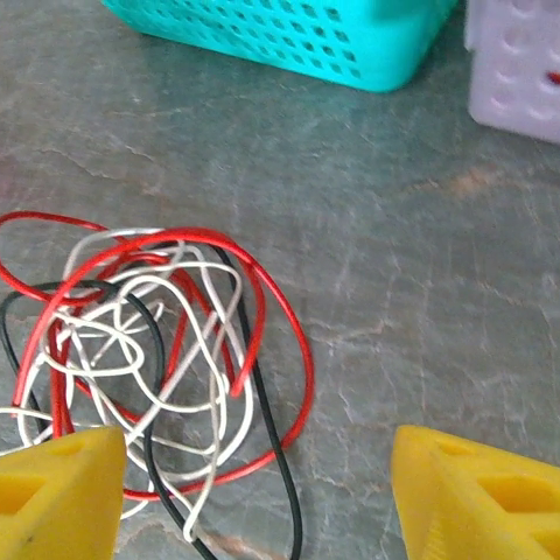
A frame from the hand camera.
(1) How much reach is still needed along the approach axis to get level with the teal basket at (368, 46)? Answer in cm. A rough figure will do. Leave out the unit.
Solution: 14
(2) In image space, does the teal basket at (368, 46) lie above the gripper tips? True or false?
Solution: true
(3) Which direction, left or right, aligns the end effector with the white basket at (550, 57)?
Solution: right
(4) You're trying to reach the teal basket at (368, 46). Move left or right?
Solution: right
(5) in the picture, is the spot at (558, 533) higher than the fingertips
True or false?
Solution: false
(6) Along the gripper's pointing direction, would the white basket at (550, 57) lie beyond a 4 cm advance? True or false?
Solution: true
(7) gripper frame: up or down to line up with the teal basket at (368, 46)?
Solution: up
